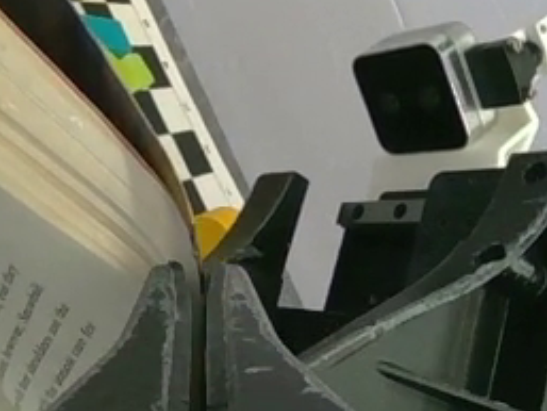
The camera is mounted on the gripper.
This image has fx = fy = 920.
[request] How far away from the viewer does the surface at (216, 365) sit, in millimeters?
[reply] About 103 millimetres
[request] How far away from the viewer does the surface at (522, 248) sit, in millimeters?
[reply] About 255 millimetres
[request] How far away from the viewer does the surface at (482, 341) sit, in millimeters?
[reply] About 257 millimetres
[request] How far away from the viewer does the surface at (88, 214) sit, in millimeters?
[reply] About 157 millimetres
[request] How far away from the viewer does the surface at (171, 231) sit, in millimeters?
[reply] About 157 millimetres
